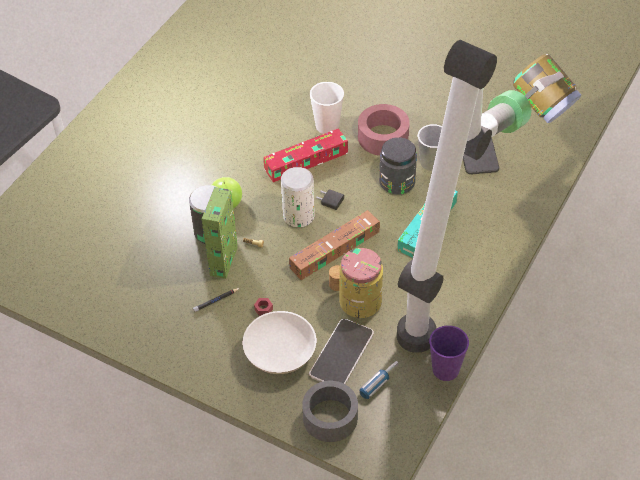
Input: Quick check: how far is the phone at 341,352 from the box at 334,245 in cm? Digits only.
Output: 24
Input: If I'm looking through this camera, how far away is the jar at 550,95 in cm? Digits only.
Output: 221
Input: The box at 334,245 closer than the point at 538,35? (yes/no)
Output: yes
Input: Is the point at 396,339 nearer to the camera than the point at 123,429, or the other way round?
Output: point at 396,339
